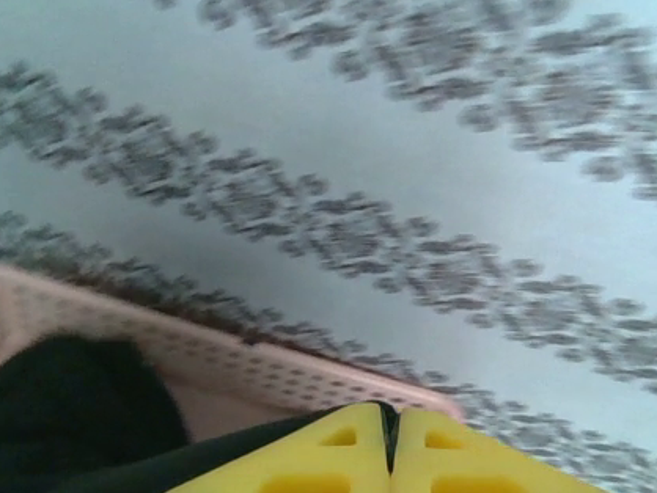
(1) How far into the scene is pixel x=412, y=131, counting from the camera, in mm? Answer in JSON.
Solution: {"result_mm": 276}
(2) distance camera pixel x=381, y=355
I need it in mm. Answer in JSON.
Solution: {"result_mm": 421}
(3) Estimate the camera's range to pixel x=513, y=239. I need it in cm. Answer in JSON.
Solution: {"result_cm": 30.7}
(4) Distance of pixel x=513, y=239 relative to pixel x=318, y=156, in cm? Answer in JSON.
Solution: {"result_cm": 10.6}
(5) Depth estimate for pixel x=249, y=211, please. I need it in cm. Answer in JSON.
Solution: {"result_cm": 34.9}
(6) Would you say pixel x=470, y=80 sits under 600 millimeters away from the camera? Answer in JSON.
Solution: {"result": true}
